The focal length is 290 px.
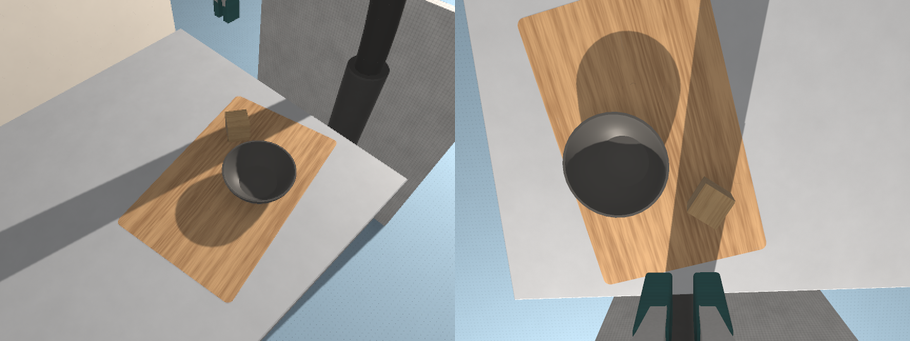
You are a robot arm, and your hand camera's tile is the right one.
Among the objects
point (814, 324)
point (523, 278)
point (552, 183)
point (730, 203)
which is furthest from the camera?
point (814, 324)

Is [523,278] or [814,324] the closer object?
[523,278]

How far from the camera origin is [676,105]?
363mm

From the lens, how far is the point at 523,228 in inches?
15.68

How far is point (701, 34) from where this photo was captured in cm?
34.8

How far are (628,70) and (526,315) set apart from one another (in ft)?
3.949

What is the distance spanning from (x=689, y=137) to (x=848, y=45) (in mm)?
220

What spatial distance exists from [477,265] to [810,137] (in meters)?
1.294

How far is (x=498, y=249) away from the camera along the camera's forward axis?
111.1cm

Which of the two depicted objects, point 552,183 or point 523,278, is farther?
point 523,278

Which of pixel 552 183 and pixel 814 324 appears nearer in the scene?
pixel 552 183

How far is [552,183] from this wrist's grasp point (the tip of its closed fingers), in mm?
330

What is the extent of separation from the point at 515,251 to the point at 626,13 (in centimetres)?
35.0

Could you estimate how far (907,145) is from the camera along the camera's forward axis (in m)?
0.364

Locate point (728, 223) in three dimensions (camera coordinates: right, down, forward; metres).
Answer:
(0.062, 0.072, 0.389)

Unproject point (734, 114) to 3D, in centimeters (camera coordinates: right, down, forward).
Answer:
(6.5, -7.1, 36.3)

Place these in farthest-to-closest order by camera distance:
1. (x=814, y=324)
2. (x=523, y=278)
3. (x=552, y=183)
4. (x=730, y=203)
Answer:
(x=814, y=324)
(x=523, y=278)
(x=552, y=183)
(x=730, y=203)

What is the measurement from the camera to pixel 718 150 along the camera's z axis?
37.2 centimetres

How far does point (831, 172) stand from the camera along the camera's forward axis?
0.373 metres

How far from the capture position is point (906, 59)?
0.346 m

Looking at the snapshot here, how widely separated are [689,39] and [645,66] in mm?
62

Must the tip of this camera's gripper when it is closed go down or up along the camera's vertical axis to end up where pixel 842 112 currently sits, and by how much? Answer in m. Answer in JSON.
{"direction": "up", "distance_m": 0.119}

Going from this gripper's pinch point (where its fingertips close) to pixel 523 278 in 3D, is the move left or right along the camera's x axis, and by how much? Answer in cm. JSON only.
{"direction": "left", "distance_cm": 22.7}

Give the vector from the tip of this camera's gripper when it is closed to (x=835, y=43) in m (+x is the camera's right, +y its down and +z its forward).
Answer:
(0.183, -0.198, 0.238)

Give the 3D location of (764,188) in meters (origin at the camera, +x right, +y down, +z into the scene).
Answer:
(0.107, 0.024, 0.379)

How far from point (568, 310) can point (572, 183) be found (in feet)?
3.352

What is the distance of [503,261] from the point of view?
112.0cm
